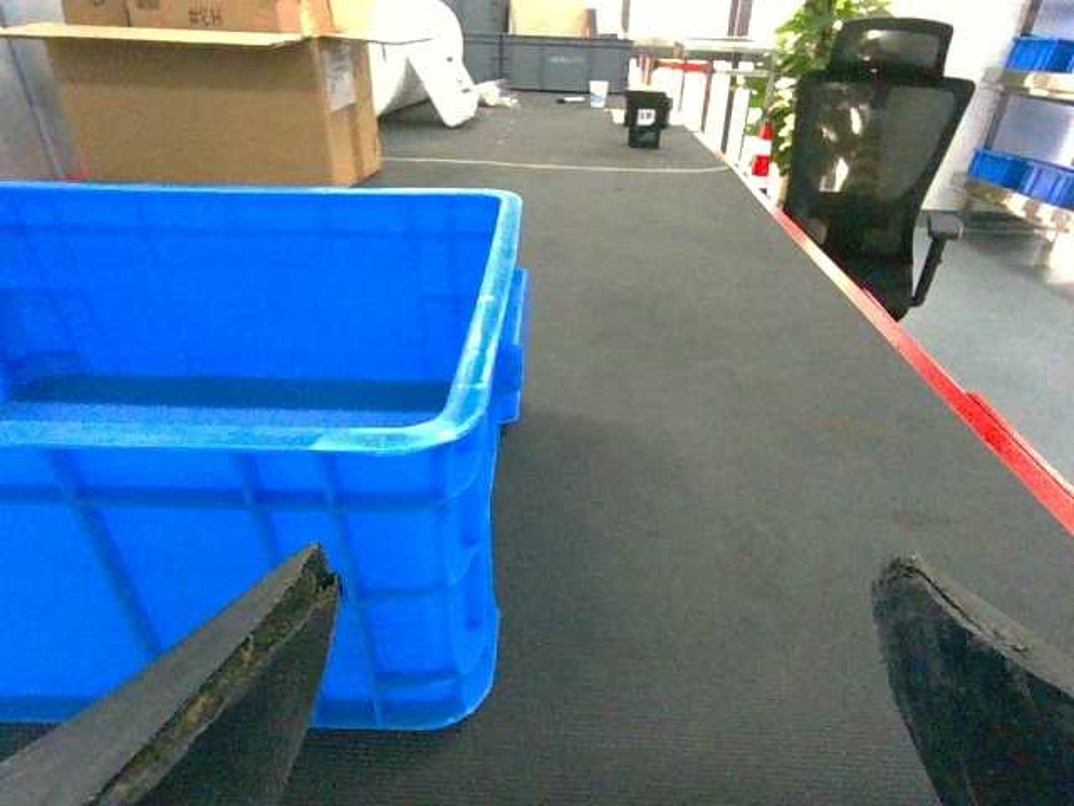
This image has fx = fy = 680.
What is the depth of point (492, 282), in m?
0.34
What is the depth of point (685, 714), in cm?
31.7
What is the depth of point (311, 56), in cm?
105.0
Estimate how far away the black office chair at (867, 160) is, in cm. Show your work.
True span: about 44.8 cm
Endpoints: (793, 145), (936, 174)
Span in the image = sqrt((936 - 793)^2 + (174 - 145)^2) = 146 px
Depth = focal length * true span / span in the image = 680 * 44.8 / 146 = 208.7 cm
